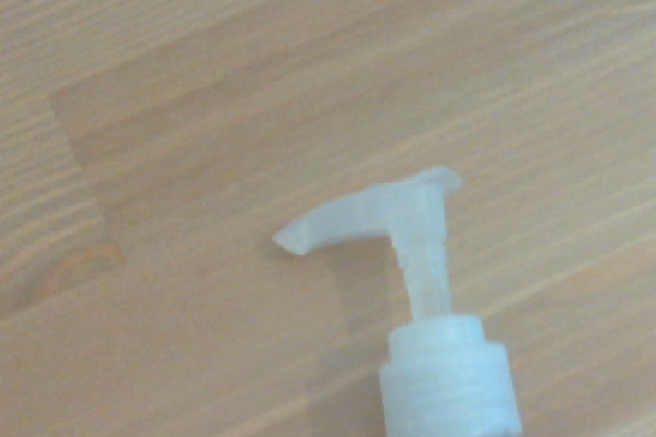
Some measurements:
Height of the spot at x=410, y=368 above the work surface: 2.7 cm
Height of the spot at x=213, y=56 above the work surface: 0.0 cm
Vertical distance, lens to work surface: 23.0 cm
